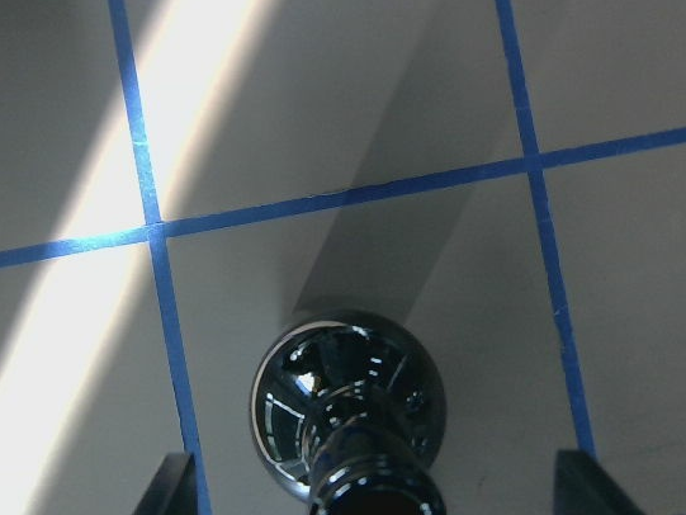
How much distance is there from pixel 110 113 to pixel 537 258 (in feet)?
0.915

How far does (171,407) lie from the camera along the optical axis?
1.169 ft

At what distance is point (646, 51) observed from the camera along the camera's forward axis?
1.227ft

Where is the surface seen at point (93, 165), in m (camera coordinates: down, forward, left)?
(-0.057, 0.356, 0.154)

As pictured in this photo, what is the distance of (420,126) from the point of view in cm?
36.6

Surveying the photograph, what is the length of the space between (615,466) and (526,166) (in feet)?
0.637

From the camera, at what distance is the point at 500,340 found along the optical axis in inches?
14.46

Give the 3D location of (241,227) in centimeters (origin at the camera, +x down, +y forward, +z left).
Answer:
(-1.8, 36.0, 6.3)

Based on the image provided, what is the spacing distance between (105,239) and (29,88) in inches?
4.11

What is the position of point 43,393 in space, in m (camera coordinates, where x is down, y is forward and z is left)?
(0.083, 0.352, 0.182)

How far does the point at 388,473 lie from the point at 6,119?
1.124 feet

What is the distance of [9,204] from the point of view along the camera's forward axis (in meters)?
0.353

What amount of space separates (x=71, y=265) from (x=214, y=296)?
89 millimetres

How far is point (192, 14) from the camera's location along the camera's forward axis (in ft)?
1.181

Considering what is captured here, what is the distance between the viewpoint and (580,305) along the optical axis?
14.57 inches

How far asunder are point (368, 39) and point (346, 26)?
16 millimetres

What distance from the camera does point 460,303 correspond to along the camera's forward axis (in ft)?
1.202

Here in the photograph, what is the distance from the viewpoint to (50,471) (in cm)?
35.2
